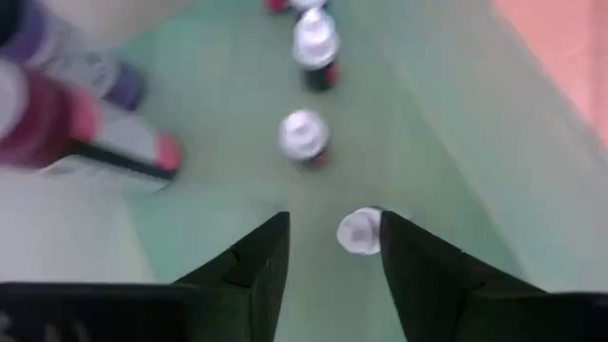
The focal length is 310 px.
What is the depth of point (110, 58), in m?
0.15
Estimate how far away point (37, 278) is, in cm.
17.2
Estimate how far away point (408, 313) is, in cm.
8.1
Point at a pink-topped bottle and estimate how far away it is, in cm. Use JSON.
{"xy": [70, 137], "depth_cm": 10.1}
